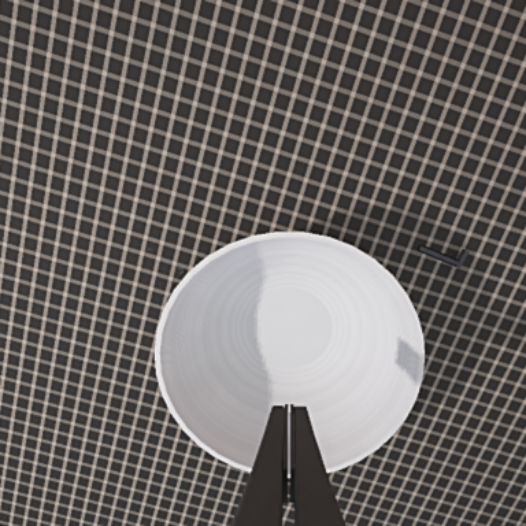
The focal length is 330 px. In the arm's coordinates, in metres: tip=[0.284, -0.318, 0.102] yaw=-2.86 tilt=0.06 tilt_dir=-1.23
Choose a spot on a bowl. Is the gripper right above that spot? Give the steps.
Bowl: at (289, 347)
Going straight down, the gripper lands at: (290, 332)
Offset right in the picture ~ -0.001 m
Offset up in the picture ~ -0.011 m
Picture right, in the arm's axes = (cos(yaw), sin(yaw)) = (cos(-2.86), sin(-2.86)) = (-0.961, -0.278)
Picture up, in the arm's axes = (-sin(yaw), cos(yaw)) = (0.278, -0.961)
Move = offset right * picture right + offset up * picture up = -0.001 * (-0.961, -0.278) + (-0.011) * (0.278, -0.961) = (-0.002, 0.011) m
Target = tip + move = (0.284, -0.318) + (-0.002, 0.011) = (0.282, -0.307) m
Length of the move = sqrt((-0.002)**2 + 0.011**2) = 0.011 m
Lined up (within 0.02 m)? 0.011 < 0.02, so yes
